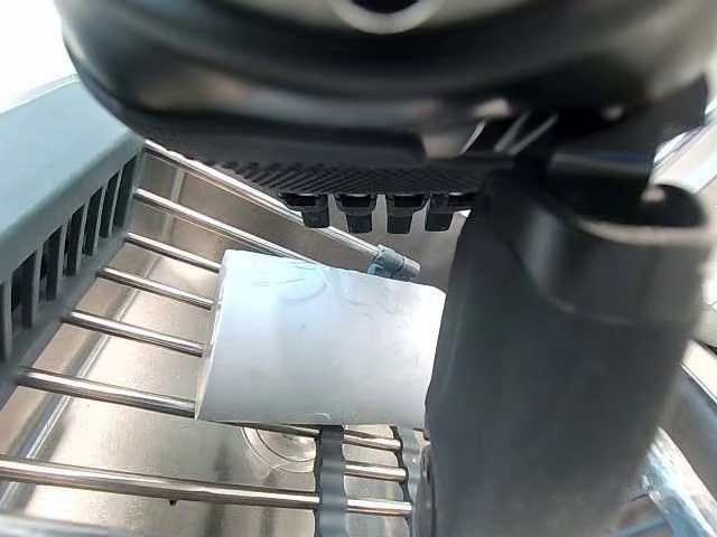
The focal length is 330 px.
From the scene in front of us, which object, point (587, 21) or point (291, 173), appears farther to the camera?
point (291, 173)

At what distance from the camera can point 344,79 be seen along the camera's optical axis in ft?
0.14

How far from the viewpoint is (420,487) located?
8.0 cm

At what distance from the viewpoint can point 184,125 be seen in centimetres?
4.8

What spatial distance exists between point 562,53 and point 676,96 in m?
0.02

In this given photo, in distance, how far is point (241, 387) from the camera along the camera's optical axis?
12.9 cm

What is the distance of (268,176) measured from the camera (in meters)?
0.07

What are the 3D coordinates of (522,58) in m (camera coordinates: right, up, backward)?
(0.017, 0.026, -0.039)

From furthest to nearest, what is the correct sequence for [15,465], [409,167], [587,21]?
[15,465], [409,167], [587,21]

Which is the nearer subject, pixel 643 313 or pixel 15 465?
pixel 643 313

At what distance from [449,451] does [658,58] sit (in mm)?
68

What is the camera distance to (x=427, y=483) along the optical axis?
7.7 centimetres

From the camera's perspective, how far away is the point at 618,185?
0.04 m

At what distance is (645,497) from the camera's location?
0.20 metres

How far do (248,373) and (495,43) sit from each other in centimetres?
12.6

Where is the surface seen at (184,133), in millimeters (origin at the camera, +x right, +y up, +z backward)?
(-28, 22, -49)

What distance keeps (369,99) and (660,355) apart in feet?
0.17

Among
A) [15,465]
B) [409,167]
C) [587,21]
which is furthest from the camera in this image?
[15,465]

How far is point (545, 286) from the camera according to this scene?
4.5 centimetres

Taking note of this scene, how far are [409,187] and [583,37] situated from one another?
3.6 cm

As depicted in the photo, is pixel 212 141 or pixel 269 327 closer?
pixel 212 141

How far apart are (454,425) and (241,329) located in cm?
9.3

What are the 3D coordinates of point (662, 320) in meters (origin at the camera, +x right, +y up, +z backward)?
(0.037, -0.005, -0.043)
